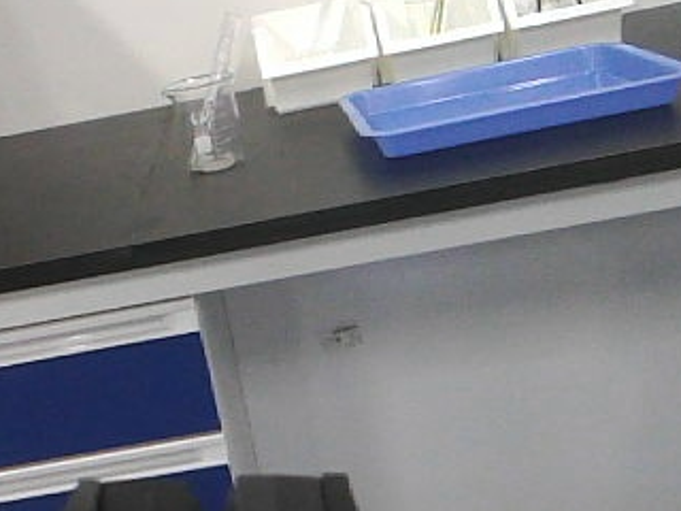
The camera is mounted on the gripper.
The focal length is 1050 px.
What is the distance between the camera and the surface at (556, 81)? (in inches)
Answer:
Roughly 50.1 inches.
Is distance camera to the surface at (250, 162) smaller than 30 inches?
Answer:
No.
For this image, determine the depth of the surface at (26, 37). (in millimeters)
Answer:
Roughly 1603 millimeters.
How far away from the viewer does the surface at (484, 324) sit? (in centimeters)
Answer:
Roughly 141.4 centimeters.
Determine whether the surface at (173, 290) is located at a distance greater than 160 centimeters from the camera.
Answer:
No.
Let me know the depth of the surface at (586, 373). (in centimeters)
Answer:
Roughly 144.7 centimeters.
